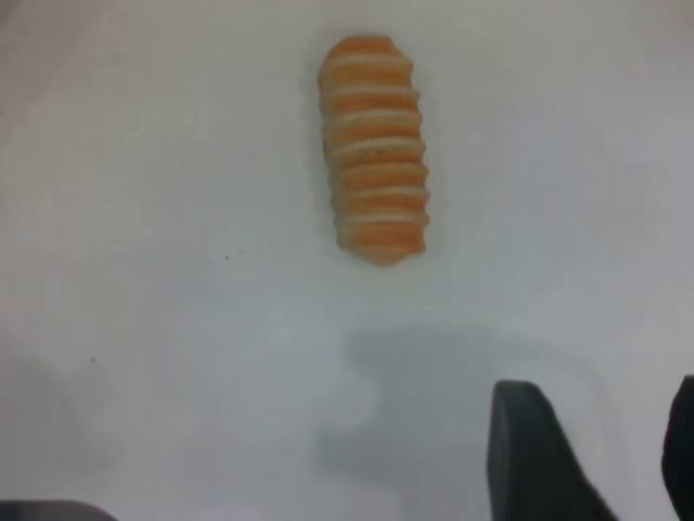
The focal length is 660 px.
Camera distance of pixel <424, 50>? About 45.0 cm.
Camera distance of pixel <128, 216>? About 42.5 cm.
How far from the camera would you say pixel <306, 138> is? About 43.8 cm.
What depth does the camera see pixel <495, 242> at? About 43.6 cm.
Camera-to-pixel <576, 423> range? About 42.3 cm.
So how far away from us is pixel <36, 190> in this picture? About 42.4 cm.
